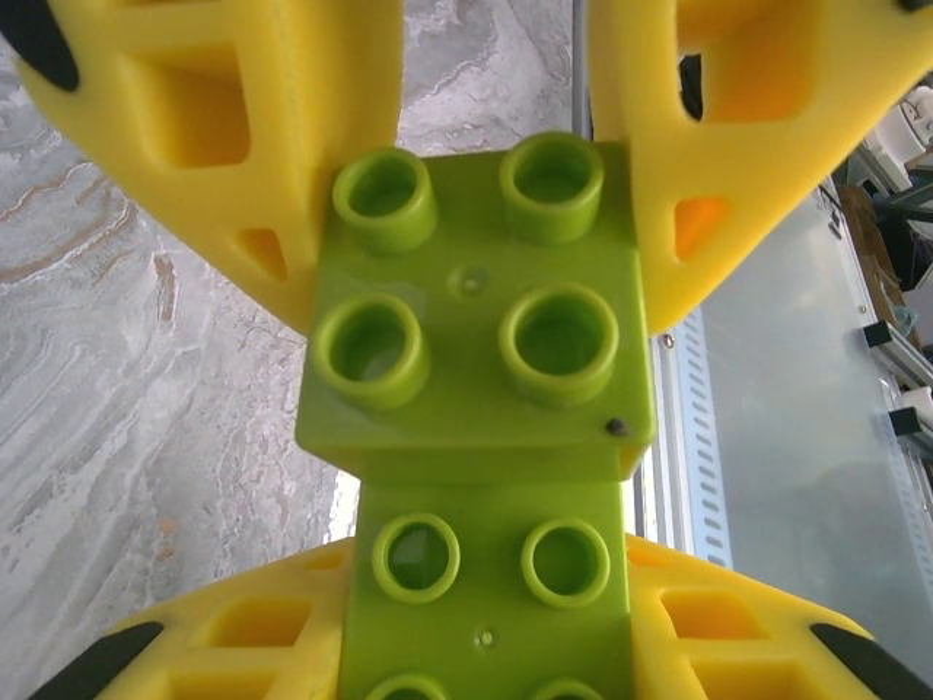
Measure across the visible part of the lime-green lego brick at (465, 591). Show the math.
Physical span ≈ 3.0 cm
Edge pixels: (352, 591), (626, 591)
Apparent span = 626 - 352 = 274 px
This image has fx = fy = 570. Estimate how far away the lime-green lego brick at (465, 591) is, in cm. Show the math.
Distance = focal length * physical span / apparent span = 570 * 3.0 / 274 = 6.2 cm
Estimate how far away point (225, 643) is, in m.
0.062
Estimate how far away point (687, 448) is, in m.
0.357
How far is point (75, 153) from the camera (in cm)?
18.6
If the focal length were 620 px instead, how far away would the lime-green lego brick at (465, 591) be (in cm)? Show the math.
Distance = focal length * physical span / apparent span = 620 * 3.0 / 274 = 6.8 cm
